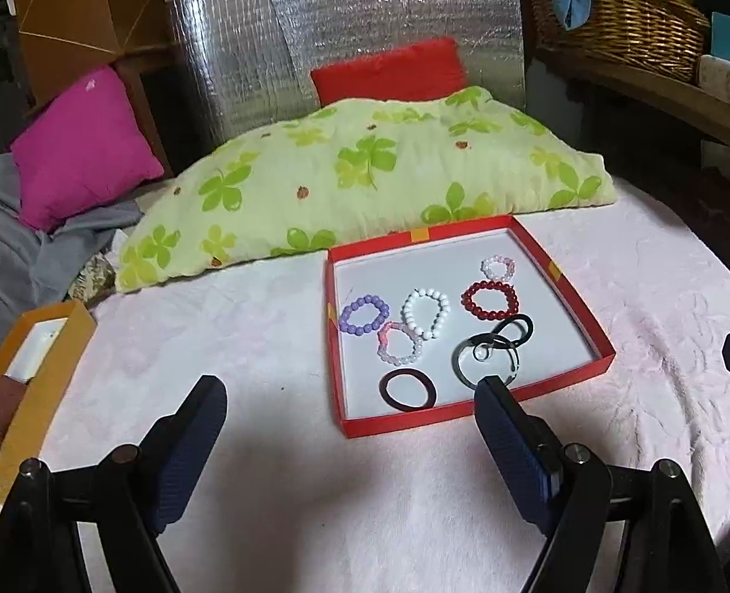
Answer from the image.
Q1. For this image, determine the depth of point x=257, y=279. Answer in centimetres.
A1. It's roughly 50.9 cm from the lens.

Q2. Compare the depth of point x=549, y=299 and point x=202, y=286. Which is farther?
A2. Point x=202, y=286 is more distant.

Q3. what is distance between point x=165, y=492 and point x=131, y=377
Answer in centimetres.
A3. About 41.4 cm.

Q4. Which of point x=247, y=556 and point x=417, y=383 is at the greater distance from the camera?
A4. Point x=417, y=383 is further away.

